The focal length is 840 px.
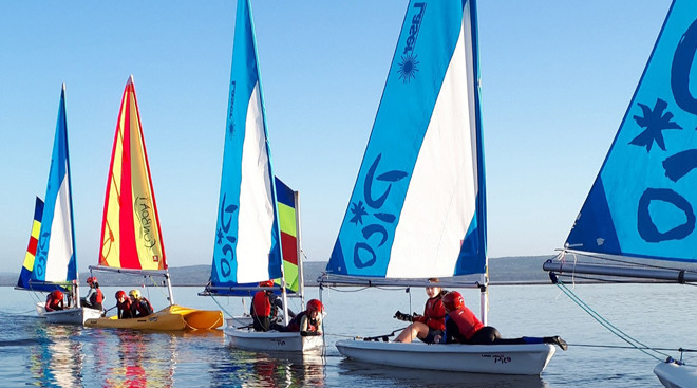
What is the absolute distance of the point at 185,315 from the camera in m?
28.7

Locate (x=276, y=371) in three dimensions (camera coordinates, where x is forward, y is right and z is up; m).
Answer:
(17.70, -1.52, -3.74)

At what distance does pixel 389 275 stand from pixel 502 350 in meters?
3.41

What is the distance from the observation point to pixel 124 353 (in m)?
22.1

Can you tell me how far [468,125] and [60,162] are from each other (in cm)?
2385

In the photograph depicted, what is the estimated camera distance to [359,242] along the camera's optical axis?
19037 millimetres

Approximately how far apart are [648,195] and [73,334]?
22847mm

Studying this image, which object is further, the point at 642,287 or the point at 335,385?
the point at 642,287

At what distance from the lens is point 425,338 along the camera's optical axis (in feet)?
58.5

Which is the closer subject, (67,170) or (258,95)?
(258,95)

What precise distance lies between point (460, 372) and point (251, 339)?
672 centimetres

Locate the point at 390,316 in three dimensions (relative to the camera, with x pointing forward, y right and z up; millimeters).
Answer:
(35455, 1774, -5199)

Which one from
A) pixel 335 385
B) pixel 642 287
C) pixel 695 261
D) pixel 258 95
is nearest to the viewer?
pixel 695 261

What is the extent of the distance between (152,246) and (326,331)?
6905mm

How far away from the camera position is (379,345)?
17674 millimetres

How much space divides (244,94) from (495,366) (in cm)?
1198

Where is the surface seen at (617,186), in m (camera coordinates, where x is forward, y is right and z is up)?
(10.60, 3.44, 0.09)

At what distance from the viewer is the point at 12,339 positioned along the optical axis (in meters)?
27.1

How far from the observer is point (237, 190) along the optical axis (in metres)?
24.6

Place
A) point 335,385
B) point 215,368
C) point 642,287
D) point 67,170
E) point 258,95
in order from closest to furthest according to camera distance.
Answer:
point 335,385 → point 215,368 → point 258,95 → point 67,170 → point 642,287

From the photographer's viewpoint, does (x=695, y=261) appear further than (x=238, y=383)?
No

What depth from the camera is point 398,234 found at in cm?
1807

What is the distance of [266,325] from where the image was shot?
21.9 m
